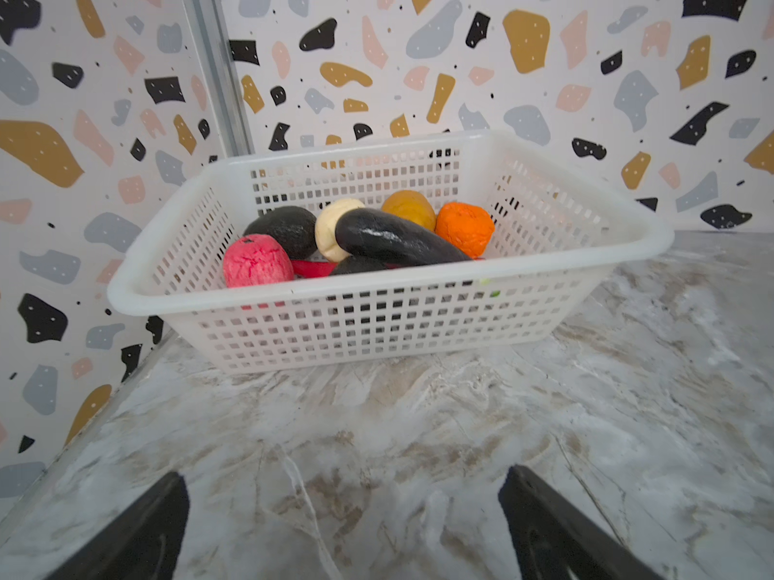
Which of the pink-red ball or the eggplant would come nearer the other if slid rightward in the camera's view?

the pink-red ball

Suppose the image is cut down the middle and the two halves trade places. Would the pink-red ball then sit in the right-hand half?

yes

